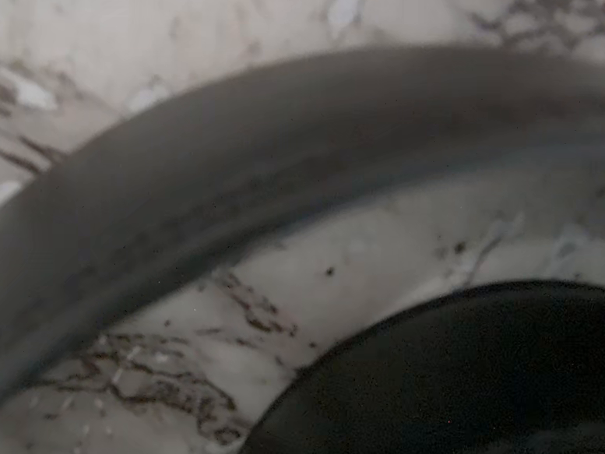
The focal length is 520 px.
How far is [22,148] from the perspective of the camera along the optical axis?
2.27 inches

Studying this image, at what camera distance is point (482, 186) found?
85 mm

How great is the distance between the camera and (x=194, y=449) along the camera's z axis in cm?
8.5

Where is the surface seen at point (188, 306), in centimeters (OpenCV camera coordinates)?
(-1.7, 1.1, 7.4)

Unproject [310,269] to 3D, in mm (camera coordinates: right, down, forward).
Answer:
(0, 6, 80)

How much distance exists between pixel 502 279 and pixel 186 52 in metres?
0.06

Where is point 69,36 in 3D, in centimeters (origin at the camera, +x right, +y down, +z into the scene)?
(-2.6, -2.0, 5.6)

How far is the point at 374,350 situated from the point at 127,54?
0.05 metres

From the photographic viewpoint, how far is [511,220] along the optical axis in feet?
0.29

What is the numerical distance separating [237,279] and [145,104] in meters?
0.03

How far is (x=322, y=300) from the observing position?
83 millimetres

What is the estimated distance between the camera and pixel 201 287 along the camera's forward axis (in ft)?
0.24

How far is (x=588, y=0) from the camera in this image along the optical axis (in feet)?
0.27

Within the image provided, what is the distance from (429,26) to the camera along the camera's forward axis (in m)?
0.07

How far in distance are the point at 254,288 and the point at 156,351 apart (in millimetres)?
17

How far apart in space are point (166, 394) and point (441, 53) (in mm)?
58

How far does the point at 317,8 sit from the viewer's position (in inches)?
2.62
